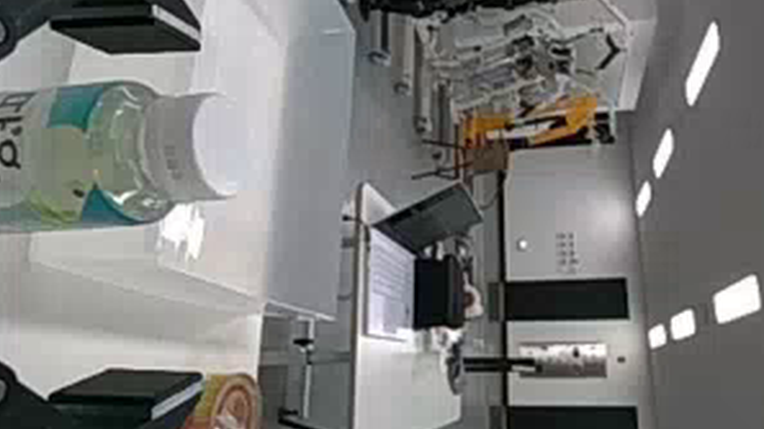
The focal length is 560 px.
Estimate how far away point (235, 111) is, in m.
0.217
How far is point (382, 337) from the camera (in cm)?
129.5
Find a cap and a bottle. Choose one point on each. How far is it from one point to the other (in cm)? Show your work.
Cap: pixel (194, 134), depth ≈ 19.3 cm
Bottle: pixel (106, 152), depth ≈ 19.2 cm
Difference in the image plane ≈ 3.1 cm
Depth difference = 19.3 - 19.2 = 0.1 cm
Distance = sqrt(difference in the image plane^2 + depth difference^2) = sqrt(3.1^2 + 0.1^2) = 3.1 cm
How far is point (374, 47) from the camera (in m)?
3.526
